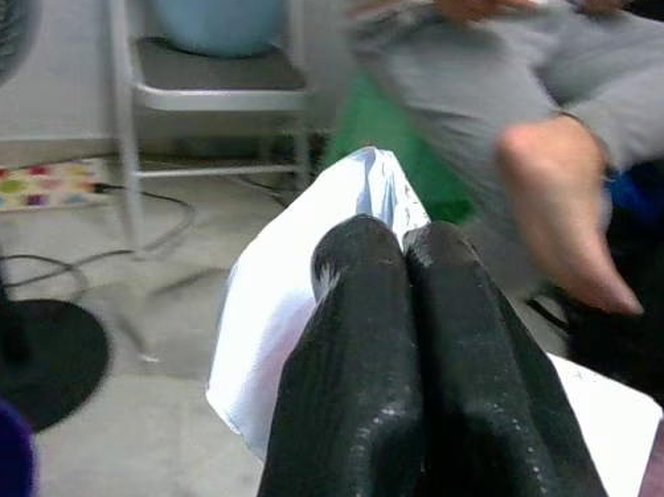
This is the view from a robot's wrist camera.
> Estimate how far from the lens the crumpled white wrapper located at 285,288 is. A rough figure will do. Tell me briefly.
About 4 inches.
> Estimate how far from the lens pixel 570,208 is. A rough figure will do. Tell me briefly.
About 23 inches.
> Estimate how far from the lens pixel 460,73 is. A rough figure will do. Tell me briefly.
About 28 inches.
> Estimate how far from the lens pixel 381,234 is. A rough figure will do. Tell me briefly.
About 3 inches.
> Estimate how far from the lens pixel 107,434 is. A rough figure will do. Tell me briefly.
About 36 inches.
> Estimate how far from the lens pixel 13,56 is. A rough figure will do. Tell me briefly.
About 23 inches.
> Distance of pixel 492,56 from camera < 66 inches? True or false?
true
